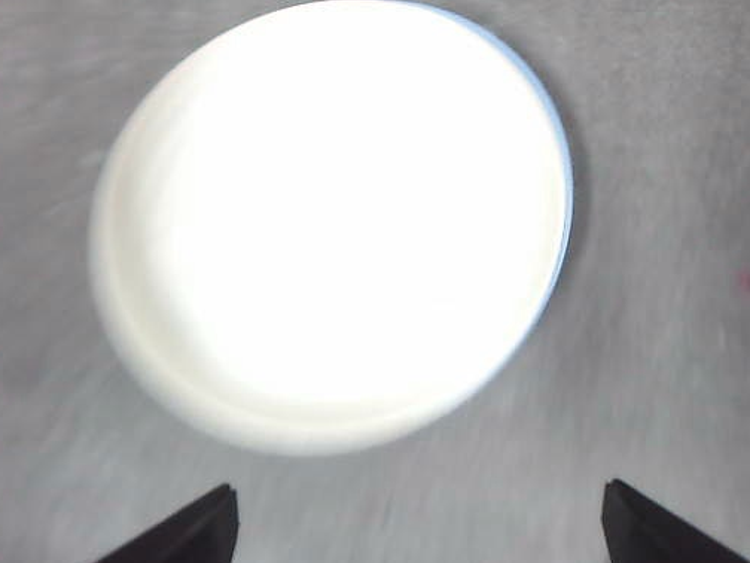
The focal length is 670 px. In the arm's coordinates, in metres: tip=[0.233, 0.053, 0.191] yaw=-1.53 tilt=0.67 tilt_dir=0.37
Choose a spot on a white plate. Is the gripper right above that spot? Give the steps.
White plate: pixel (329, 225)
Going straight down, the gripper lands at: (517, 514)
Error right in the picture ≈ -0.085 m
Error up in the picture ≈ 0.136 m
Picture right, in the arm's axes = (cos(yaw), sin(yaw)) = (cos(-1.53), sin(-1.53)) = (0.041, -0.999)
Picture up, in the arm's axes = (-sin(yaw), cos(yaw)) = (0.999, 0.041)
Move = error right × picture right + error up × picture up = -0.085 × (0.041, -0.999) + 0.136 × (0.999, 0.041) = (0.132, 0.090) m
Goal = tip + move = (0.233, 0.053) + (0.132, 0.090) = (0.365, 0.143) m
Distance to move = √(0.132² + 0.090²) = 0.160 m
Lined up (within 0.02 m)? 0.160 ≥ 0.02, so no
